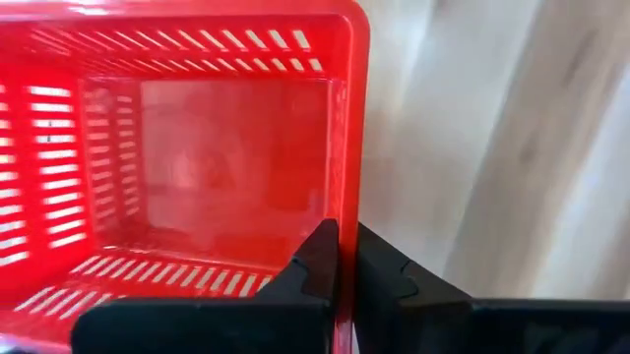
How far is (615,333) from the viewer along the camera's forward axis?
3.6 centimetres

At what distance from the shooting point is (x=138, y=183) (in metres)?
0.175

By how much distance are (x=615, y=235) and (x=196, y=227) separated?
0.211 m

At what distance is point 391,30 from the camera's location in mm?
146

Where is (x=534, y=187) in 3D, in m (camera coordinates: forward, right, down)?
(0.151, 0.104, 0.004)

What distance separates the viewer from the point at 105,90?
16.6 cm

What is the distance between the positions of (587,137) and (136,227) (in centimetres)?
23.5

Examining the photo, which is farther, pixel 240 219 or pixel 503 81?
pixel 240 219

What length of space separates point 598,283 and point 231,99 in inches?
7.98

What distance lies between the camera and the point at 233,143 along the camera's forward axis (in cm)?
16.2

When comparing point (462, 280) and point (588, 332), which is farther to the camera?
point (462, 280)

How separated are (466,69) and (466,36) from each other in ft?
0.047

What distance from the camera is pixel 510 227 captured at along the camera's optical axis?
0.155m

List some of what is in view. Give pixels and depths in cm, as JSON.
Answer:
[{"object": "red basket", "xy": [177, 156], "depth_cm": 16.9}]

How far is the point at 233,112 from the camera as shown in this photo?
15.9cm

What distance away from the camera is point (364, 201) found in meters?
0.158

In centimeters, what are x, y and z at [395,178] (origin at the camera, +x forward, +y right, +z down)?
(15.5, 3.8, -0.1)

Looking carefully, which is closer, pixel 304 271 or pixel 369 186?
pixel 304 271
